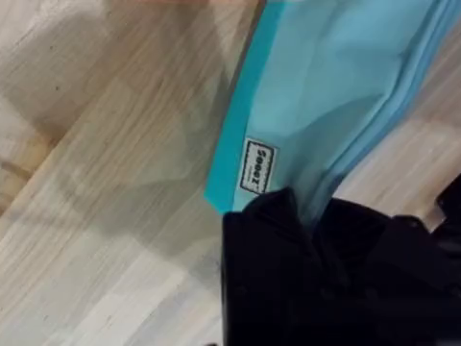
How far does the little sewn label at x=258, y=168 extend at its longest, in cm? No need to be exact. 3 cm end to end.
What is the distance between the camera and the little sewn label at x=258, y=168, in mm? 210 mm or so.
